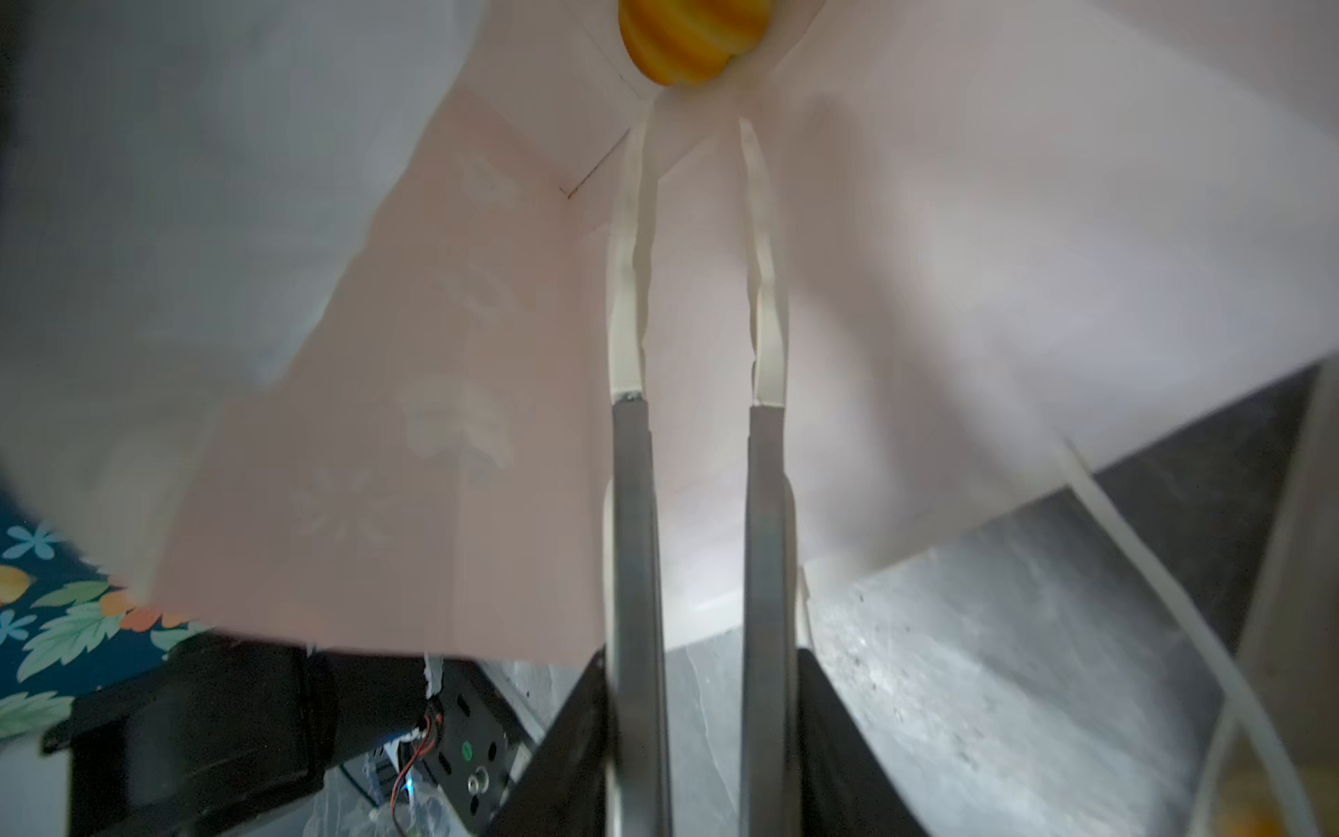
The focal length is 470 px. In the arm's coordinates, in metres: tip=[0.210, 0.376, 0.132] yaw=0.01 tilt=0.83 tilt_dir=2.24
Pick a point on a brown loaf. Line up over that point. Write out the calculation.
Brown loaf: at (681, 36)
Going straight down, the gripper lands at: (695, 673)
Error right in the image: about -0.045 m
Error up in the image: about 0.209 m
Image right, in the arm's axes = (cos(yaw), sin(yaw)) = (cos(0.01), sin(0.01)) = (1.000, 0.010)
Image up, in the arm's axes = (-sin(yaw), cos(yaw)) = (-0.010, 1.000)
Move = error right * image right + error up * image up = -0.045 * (1.000, 0.010) + 0.209 * (-0.010, 1.000) = (-0.047, 0.209) m
Goal = tip + move = (0.210, 0.376) + (-0.047, 0.209) = (0.163, 0.585) m
Distance to move = sqrt((-0.047)^2 + 0.209^2) = 0.214 m
Lined up before the move (within 0.02 m)? 0.214 >= 0.02, so no
